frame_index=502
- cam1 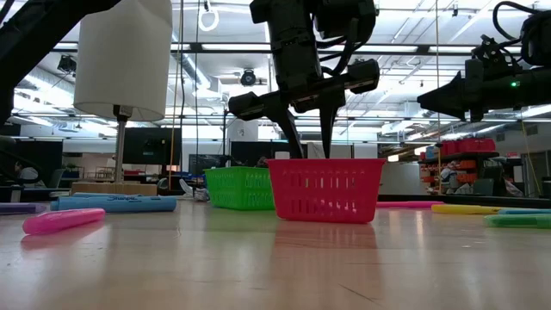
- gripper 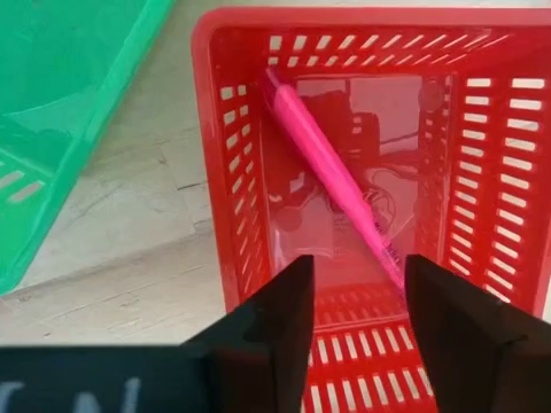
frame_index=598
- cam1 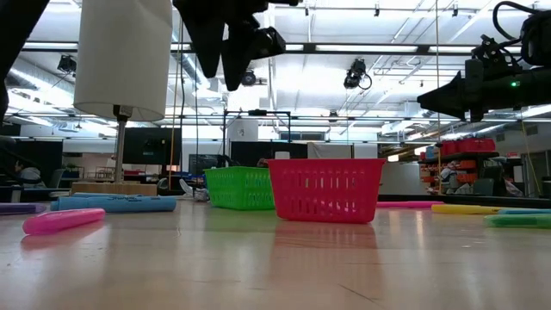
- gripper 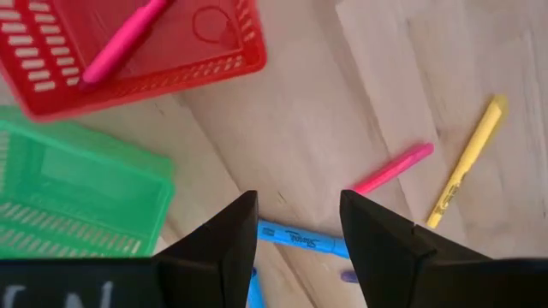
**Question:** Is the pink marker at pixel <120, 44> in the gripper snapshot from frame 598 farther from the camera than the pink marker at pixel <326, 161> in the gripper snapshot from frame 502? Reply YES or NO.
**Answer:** YES

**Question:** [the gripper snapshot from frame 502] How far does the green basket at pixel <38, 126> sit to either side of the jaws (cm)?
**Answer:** 11.8 left

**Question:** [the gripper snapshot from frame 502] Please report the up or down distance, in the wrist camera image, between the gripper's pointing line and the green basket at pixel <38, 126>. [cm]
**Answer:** 3.8 up

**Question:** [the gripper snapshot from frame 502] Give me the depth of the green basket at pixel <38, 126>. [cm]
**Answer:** 13.7

